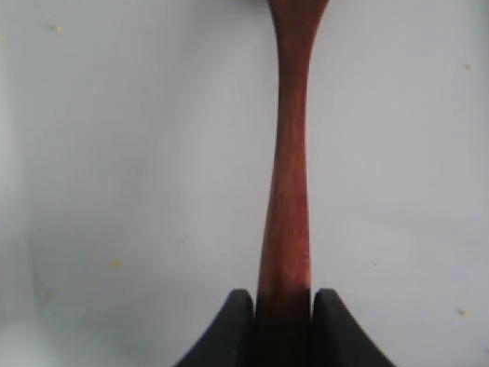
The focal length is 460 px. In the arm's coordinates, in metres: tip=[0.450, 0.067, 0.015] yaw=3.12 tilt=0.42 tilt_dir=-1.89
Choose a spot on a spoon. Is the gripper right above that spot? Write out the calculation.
Spoon: pixel (281, 342)
Spot straight below the gripper: (282, 323)
Error right in the image ≈ -0.003 m
Error up in the image ≈ 0.001 m
Image right, in the arm's axes = (cos(yaw), sin(yaw)) = (cos(3.12), sin(3.12)) = (-1.000, 0.022)
Image up, in the arm's axes = (-sin(yaw), cos(yaw)) = (-0.022, -1.000)
Move = error right × image right + error up × image up = -0.003 × (-1.000, 0.022) + 0.001 × (-0.022, -1.000) = (0.003, -0.001) m
New position = tip + move = (0.450, 0.067) + (0.003, -0.001) = (0.453, 0.066) m
Length of the move = √(0.003² + (-0.001)²) = 0.003 m
Lined up (within 0.02 m)? 0.003 < 0.02, so yes
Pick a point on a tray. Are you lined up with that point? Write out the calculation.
Tray: pixel (132, 104)
Spot straight below the gripper: (282, 323)
Error right in the image ≈ -0.043 m
Error up in the image ≈ 0.061 m
Image right, in the arm's axes = (cos(yaw), sin(yaw)) = (cos(3.12), sin(3.12)) = (-1.000, 0.022)
Image up, in the arm's axes = (-sin(yaw), cos(yaw)) = (-0.022, -1.000)
Move = error right × image right + error up × image up = -0.043 × (-1.000, 0.022) + 0.061 × (-0.022, -1.000) = (0.042, -0.062) m
New position = tip + move = (0.450, 0.067) + (0.042, -0.062) = (0.492, 0.005) m
Length of the move = √(0.042² + (-0.062)²) = 0.075 m
Lined up (within 0.02 m)? 0.075 ≥ 0.02, so no
